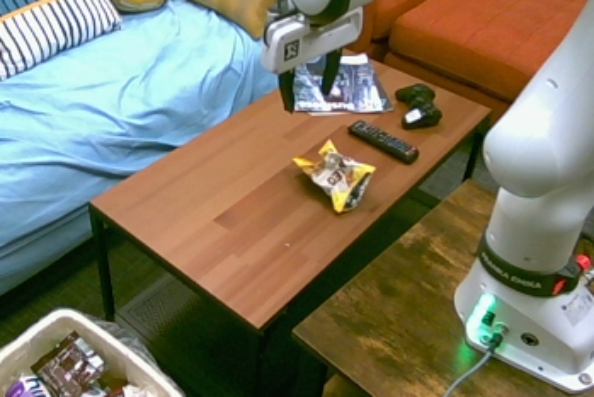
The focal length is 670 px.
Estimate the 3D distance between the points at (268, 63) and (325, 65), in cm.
15.4
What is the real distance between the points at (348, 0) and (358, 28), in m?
0.263
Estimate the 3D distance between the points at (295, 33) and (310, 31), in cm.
3.7
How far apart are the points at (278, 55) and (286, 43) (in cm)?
2.3
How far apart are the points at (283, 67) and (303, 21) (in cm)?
7.9
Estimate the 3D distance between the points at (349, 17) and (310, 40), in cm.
9.1
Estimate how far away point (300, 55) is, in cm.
107.9
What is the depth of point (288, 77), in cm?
109.7
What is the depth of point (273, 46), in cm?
103.8
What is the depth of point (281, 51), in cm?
104.8
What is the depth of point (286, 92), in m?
1.129
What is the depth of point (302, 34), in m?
1.063
